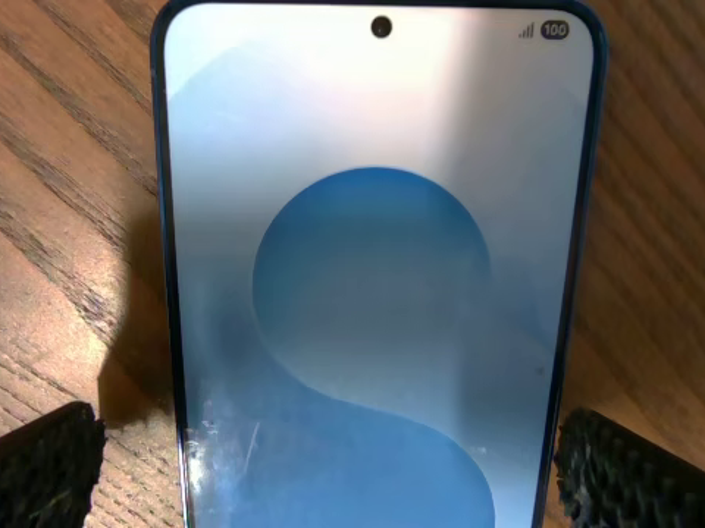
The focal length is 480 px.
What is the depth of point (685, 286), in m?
0.10
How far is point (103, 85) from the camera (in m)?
0.09
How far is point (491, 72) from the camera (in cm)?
7.9
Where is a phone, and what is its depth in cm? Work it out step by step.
Position in the image: (378, 129)
Edge pixels: (166, 263), (576, 263)
Size in the image = 576 - 166 = 410 px
Actual size: about 7.5 cm
Depth = focal length * actual size / size in the image = 480 * 7.5 / 410 = 8.8 cm
